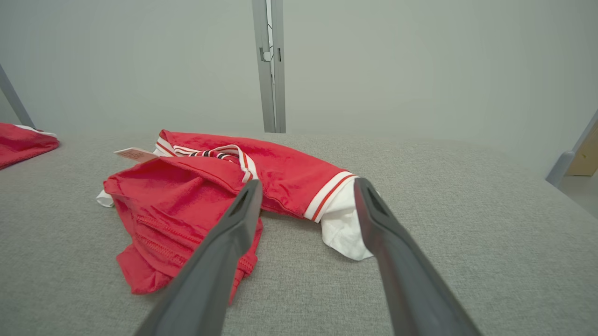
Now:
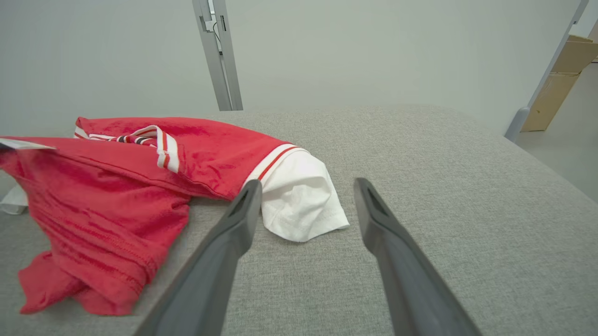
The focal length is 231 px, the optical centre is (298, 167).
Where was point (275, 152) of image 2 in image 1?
[336, 178]
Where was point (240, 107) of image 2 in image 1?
[283, 130]
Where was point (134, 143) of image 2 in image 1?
[217, 158]
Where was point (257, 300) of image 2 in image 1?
[318, 306]
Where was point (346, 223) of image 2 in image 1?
hidden
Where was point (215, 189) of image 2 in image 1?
[285, 205]
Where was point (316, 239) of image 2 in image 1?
[368, 260]
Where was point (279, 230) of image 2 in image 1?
[339, 247]
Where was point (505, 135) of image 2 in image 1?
[547, 179]
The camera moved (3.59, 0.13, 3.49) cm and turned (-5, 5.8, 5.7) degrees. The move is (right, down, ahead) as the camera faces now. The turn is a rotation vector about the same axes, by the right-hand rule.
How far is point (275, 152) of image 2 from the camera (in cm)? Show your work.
Same point in image 1: (336, 178)
Lens distortion: small
Corrected for the turn = (336, 178) rotated by (5, -5.8, -5.7) degrees = (312, 155)
Parallax in x = 312 - 275 = 37 px
Pixels from centre = 312 - 298 = 14 px
Depth = (focal length · move right - pixels from centre · move ahead) / parallax = (231 · 3.59 - 14 · 3.49) / 37 = (829.29 - 48.86) / 37 = 780.43 / 37 = 21.1 cm
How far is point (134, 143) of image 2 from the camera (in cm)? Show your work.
Same point in image 1: (217, 158)
Lens distortion: small
Corrected for the turn = (217, 158) rotated by (5, -5.8, -5.7) degrees = (188, 147)
Parallax in x = 188 - 134 = 54 px
Pixels from centre = 188 - 298 = -110 px
Depth = (focal length · move right - pixels from centre · move ahead) / parallax = (231 · 3.59 - (-110) · 3.49) / 54 = (829.29 - (-383.9)) / 54 = 1213.19 / 54 = 22.5 cm
